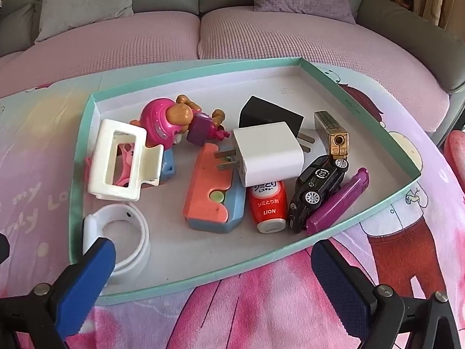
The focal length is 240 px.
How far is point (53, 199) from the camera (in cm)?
19.0
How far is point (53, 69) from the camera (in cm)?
40.8
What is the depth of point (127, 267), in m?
0.13
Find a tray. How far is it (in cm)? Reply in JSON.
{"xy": [80, 168], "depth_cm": 18.4}
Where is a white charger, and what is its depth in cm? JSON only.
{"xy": [267, 152], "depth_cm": 14.9}
